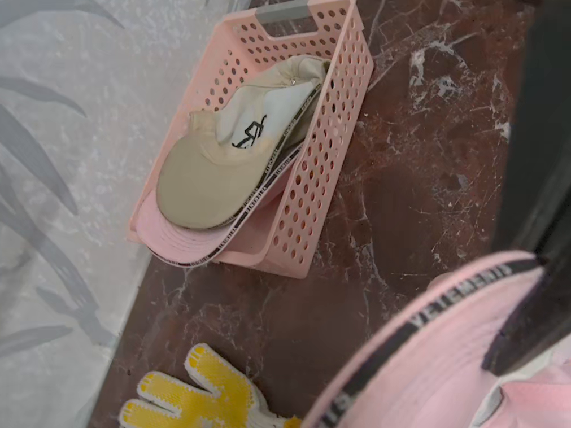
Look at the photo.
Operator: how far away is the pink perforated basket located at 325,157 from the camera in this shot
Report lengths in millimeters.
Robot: 413 millimeters.
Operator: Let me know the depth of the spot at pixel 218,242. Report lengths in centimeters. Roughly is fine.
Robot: 35 centimeters.
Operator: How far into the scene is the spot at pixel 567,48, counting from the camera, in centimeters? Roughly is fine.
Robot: 7 centimeters.
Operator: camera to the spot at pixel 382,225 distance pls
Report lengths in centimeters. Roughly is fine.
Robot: 38 centimeters.
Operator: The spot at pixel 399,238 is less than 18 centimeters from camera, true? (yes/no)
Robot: No.
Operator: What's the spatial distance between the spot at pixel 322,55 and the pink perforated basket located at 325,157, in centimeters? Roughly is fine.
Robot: 16 centimeters.
